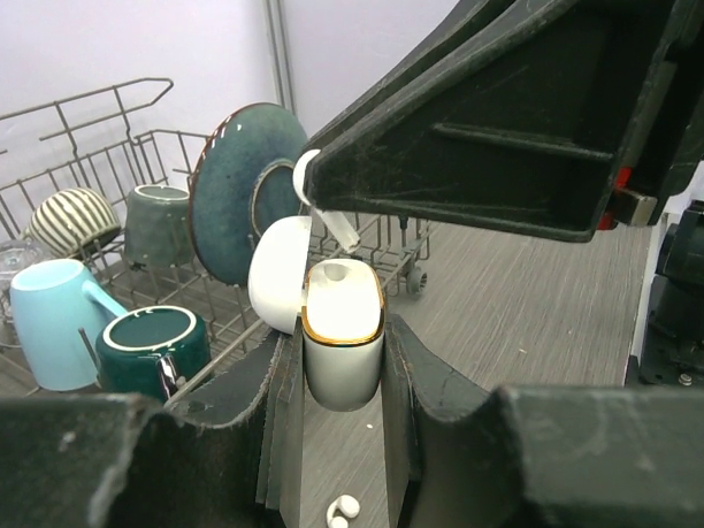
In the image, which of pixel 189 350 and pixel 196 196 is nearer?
pixel 189 350

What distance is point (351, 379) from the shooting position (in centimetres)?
11.9

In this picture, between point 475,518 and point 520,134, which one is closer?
point 475,518

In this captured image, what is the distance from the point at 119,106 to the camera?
2.214 ft

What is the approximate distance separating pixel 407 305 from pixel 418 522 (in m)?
0.487

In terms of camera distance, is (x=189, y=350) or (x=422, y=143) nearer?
(x=422, y=143)

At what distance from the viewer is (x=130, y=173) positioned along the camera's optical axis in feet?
2.323

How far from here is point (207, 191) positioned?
0.431 meters

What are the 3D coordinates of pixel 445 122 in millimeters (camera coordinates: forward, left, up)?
(115, -24, 36)

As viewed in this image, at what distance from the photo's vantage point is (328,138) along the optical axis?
0.135 metres

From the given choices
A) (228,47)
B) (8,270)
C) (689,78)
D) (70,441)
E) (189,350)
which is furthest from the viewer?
(228,47)

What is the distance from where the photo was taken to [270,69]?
920 mm

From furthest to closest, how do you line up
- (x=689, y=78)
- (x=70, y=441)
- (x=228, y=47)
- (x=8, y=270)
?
1. (x=228, y=47)
2. (x=8, y=270)
3. (x=689, y=78)
4. (x=70, y=441)

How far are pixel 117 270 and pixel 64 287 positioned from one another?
22.8 centimetres

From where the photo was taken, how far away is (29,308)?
383 mm

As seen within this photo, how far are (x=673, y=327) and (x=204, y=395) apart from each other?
0.514 meters

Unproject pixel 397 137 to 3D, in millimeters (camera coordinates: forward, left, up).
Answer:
(114, -11, 32)

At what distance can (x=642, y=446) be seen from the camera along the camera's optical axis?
32 mm

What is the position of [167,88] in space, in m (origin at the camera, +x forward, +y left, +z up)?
(0.735, 0.301, 0.287)

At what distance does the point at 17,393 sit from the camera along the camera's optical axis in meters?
0.466

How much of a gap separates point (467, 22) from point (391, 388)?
0.108m

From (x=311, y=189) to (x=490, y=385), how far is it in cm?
37.7

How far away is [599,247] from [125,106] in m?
0.732
